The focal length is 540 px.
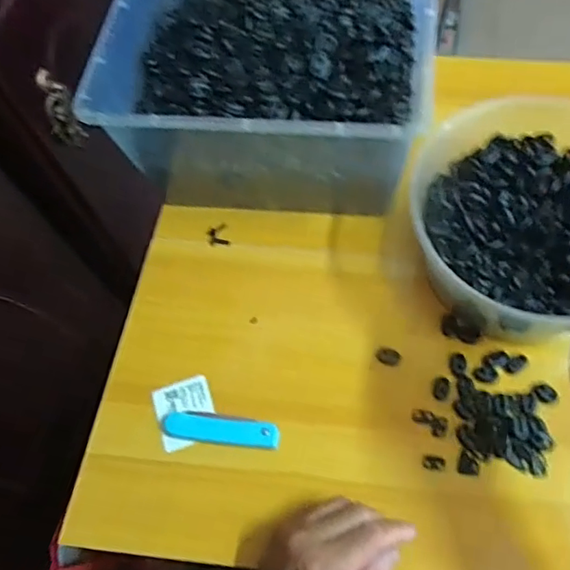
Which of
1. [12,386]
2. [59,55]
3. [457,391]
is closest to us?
[457,391]

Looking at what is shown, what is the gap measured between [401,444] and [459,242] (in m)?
0.192

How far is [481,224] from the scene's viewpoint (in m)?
0.502

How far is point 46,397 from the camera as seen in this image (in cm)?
72.7

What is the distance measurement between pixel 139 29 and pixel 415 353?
0.424m

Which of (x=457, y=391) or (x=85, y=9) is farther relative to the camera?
(x=85, y=9)

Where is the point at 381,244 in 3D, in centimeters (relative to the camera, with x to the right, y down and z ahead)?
(9.9, -4.1, 54.6)

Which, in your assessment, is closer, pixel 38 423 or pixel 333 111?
pixel 333 111

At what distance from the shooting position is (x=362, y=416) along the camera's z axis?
47.8 centimetres

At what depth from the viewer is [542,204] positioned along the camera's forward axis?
0.495 meters

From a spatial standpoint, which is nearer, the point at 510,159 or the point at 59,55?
the point at 510,159

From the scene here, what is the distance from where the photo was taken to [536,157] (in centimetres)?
51.0

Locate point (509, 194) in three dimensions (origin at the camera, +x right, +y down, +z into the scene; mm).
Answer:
(214, -86, 503)

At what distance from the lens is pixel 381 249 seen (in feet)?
1.785

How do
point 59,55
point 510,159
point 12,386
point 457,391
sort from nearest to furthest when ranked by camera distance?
point 457,391
point 510,159
point 59,55
point 12,386

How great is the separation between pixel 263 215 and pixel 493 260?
9.55 inches

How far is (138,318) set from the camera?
1.750 ft

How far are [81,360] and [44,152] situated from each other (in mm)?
287

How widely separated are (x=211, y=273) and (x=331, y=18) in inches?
11.23

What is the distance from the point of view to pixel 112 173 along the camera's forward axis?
0.672 meters

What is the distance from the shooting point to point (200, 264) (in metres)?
0.562

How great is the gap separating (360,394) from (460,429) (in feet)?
0.310

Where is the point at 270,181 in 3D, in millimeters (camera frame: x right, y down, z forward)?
(-13, -105, 567)
